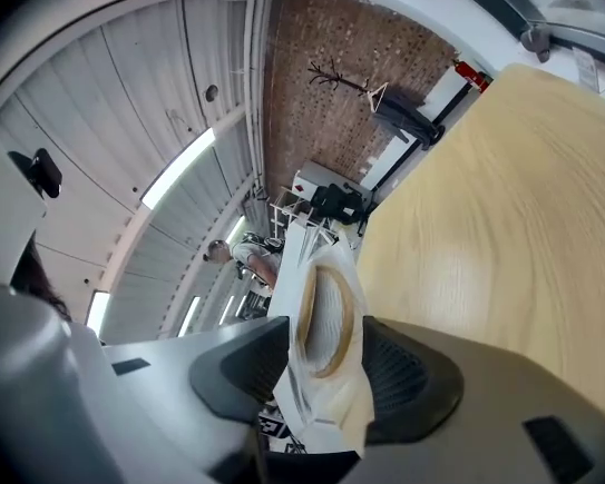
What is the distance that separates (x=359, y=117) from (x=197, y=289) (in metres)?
5.139

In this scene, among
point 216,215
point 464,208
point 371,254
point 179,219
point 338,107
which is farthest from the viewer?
point 216,215

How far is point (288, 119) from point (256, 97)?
2.143 feet

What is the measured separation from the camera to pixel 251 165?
4.103 metres

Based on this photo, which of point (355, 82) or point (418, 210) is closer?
point (418, 210)

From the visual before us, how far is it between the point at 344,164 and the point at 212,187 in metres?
2.618

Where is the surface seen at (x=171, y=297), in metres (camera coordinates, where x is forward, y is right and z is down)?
(3.048, -2.773, 1.164)

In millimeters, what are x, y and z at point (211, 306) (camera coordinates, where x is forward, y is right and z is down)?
(4829, -2855, 1993)

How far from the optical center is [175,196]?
227.1 cm

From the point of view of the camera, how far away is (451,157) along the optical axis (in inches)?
9.19

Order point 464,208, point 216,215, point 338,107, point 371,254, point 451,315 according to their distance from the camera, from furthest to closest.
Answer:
point 216,215 > point 338,107 > point 371,254 > point 464,208 > point 451,315

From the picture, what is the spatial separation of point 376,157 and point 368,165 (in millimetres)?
235

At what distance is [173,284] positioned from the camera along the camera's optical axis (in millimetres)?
2999

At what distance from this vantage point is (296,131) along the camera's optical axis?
2.741 m

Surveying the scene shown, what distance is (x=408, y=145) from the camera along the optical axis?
2013mm

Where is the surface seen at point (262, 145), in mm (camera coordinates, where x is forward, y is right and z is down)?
(3243, -883, -2029)

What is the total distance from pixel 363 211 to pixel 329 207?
59.4cm

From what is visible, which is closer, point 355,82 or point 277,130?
point 355,82

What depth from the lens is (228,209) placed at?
3948 mm

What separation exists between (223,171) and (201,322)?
4.425m

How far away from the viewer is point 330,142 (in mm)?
2664

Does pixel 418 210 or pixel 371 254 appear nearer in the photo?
pixel 418 210

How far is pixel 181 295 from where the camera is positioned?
3174 millimetres
